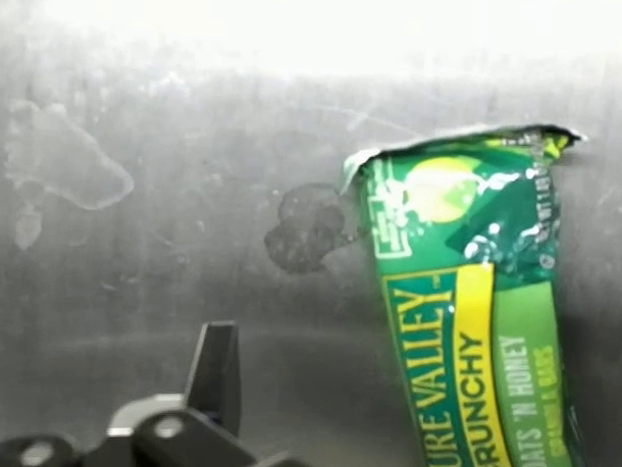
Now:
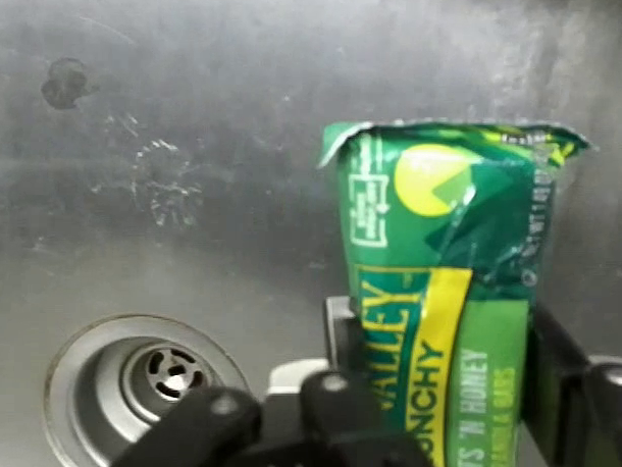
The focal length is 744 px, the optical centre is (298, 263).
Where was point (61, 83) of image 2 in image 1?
[301, 228]
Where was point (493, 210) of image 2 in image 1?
moved
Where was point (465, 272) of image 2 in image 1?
moved
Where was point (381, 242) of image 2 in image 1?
moved
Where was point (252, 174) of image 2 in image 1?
out of view
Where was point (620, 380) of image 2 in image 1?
on the gripper
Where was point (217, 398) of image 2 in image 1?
on the gripper
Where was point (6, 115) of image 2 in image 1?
[197, 291]
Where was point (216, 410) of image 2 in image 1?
on the gripper
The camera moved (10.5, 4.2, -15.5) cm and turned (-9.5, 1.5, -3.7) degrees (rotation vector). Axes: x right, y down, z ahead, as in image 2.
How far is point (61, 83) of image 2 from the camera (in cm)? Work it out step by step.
Match in image 1: (301, 228)
Lens distortion: small
Corrected for the turn = (301, 228) rotated by (9.5, -1.5, 3.7) degrees = (288, 102)
Shift in x = 288 − 61 = 227 px
Pixels from centre = 288 − 298 = -10 px
Depth = (focal length × move right − pixels from centre × move ahead) / shift = (744 × 10.5 − (-10) × (-15.5)) / 227 = (7812 − 155) / 227 = 7657 / 227 = 33.7 cm
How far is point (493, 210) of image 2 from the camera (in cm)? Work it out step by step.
Match in image 1: it moved, so can't triangulate
Depth ≈ 14.0 cm
